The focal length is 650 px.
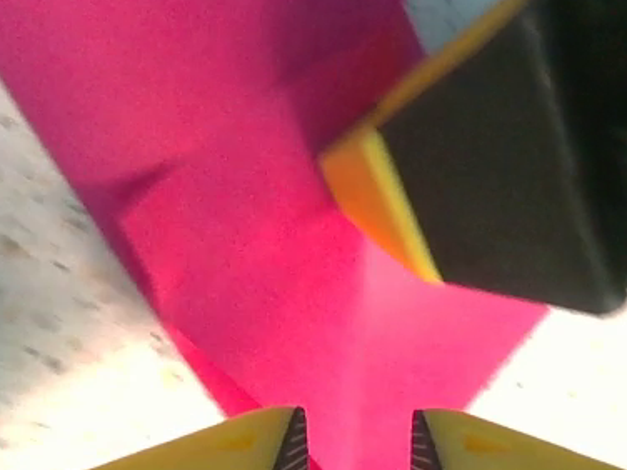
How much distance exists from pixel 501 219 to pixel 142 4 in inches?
3.43

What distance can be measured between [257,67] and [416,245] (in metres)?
0.057

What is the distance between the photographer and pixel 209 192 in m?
0.146

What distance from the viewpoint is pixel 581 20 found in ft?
0.320

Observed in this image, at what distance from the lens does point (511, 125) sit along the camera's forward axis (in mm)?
106

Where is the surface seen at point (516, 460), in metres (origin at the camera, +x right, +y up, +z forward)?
(0.023, -0.025, 0.072)

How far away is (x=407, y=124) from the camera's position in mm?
115

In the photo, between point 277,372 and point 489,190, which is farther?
point 277,372

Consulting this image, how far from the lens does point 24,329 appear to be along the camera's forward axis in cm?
13.2

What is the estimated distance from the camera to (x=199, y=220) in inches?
5.69

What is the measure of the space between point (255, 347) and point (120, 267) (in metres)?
0.036

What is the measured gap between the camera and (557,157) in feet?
0.343

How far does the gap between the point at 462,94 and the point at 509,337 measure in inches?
4.10

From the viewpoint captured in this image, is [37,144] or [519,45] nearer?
[519,45]

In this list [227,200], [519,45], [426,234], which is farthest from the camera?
[227,200]

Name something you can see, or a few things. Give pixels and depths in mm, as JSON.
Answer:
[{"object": "sheet", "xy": [367, 444], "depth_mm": 169}]

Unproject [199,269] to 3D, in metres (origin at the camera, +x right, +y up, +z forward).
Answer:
(-0.025, -0.007, 0.145)

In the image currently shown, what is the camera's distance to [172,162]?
14.2 cm
